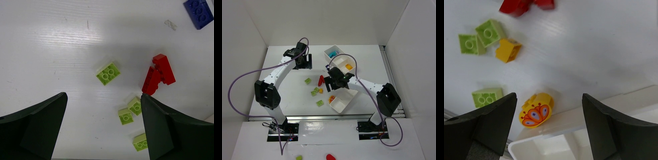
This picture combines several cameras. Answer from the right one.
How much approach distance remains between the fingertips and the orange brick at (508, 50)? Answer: 7.4 cm
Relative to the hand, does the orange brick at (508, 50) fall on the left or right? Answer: left
